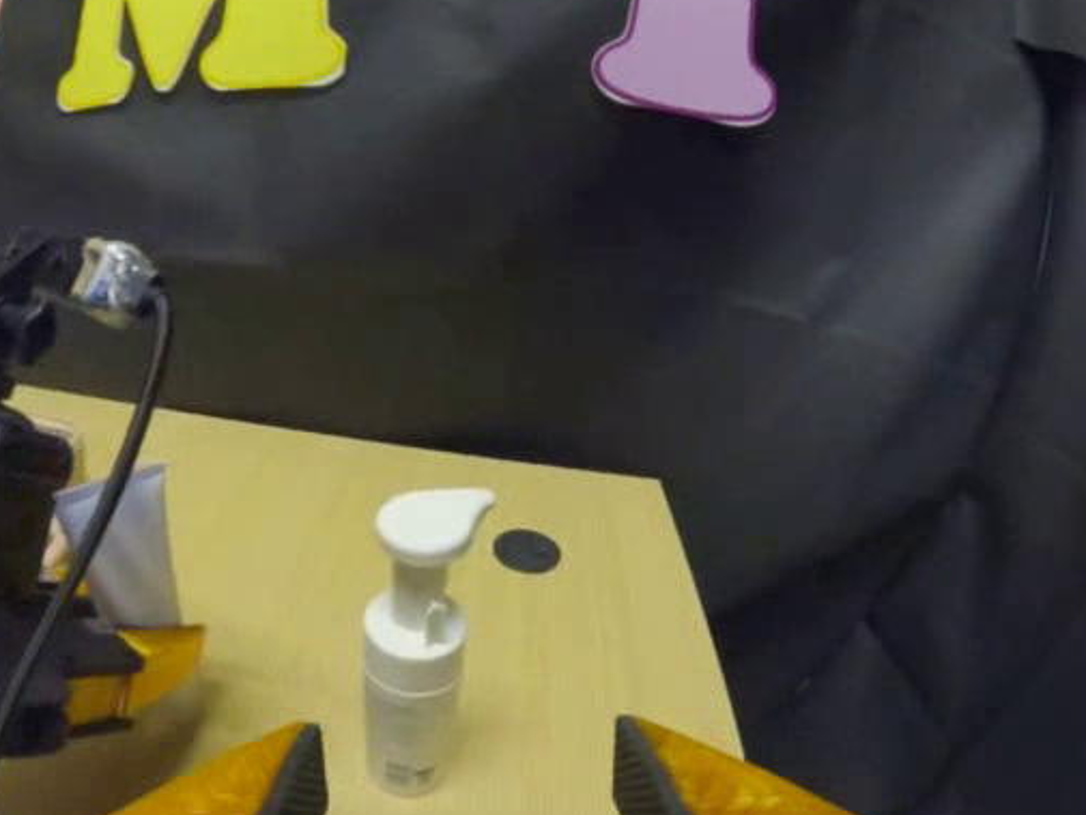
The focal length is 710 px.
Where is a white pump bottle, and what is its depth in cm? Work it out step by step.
Pixel: (413, 650)
Edges: (364, 628), (466, 646)
Apparent size = √((466 - 364)² + (646 - 628)²) = 104 px
True size ≈ 4.4 cm
Depth = focal length · true size / apparent size = 710 · 4.4 / 104 = 30.0 cm
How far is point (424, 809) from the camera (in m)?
0.365
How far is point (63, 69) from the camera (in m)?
0.555
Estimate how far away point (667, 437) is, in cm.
71.2
